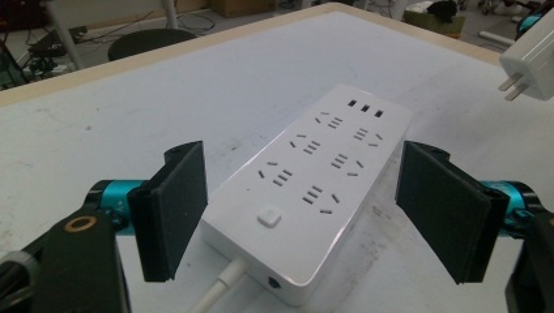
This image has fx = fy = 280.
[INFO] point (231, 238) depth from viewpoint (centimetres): 17
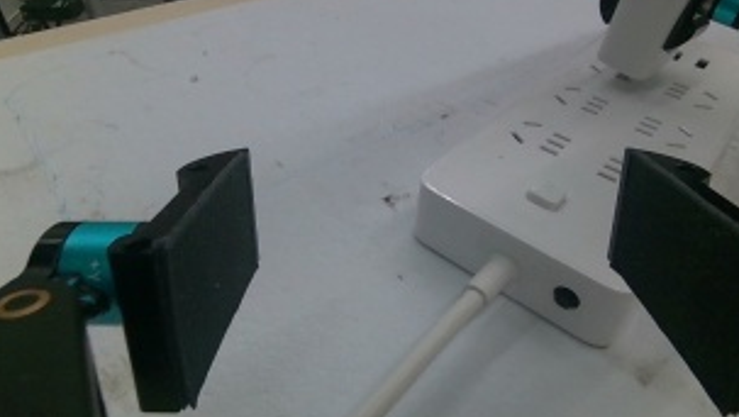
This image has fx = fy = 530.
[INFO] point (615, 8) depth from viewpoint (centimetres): 24
